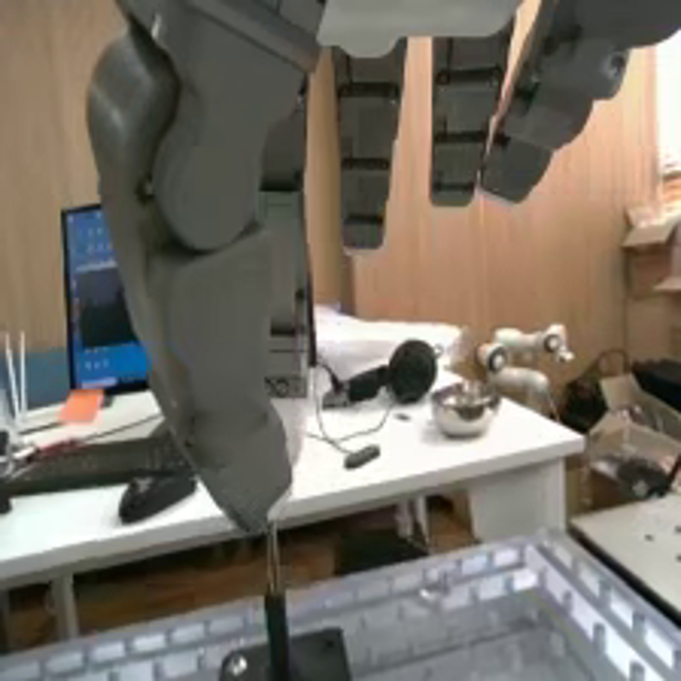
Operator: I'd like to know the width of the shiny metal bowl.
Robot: I'd estimate 0.105 m.
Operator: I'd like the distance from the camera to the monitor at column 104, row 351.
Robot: It's about 0.901 m away.
